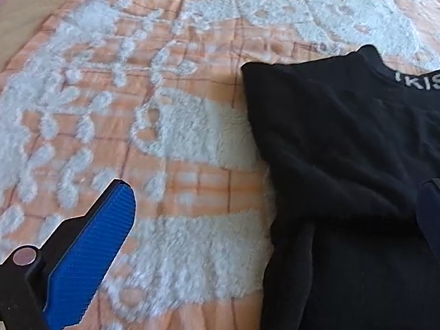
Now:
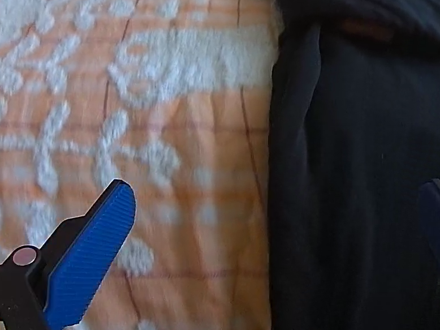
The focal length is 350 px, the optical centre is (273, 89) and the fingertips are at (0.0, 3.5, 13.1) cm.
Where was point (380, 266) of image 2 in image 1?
out of view
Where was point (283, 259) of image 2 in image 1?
out of view
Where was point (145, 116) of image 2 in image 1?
out of view
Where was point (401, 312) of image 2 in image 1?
out of view
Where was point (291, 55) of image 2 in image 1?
[283, 265]
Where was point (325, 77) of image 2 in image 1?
[316, 289]
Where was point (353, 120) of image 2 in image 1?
out of view
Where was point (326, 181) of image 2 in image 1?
out of view
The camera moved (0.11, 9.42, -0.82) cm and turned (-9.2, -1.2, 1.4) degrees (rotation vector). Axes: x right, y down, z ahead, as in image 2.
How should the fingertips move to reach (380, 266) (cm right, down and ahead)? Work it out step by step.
In image 1: out of view, so can't triangulate
Estimated depth: about 14.9 cm
Right of the camera: about 5.2 cm
Down from the camera: about 8.6 cm
From the fingertips = (right, down, depth) - fingertips = (5.2, 8.6, 14.9) - (0.0, 3.5, 13.1) = (5.2, 5.1, 1.8) cm
If I closed now, would that point be between the fingertips? no
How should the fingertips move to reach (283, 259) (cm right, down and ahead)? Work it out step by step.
In image 1: out of view, so can't triangulate
Estimated depth: about 13.9 cm
Right of the camera: about 0.4 cm
Down from the camera: about 7.4 cm
From the fingertips = (right, down, depth) - fingertips = (0.4, 7.4, 13.9) - (0.0, 3.5, 13.1) = (0.4, 3.9, 0.8) cm
If I closed now, would that point be between the fingertips? no
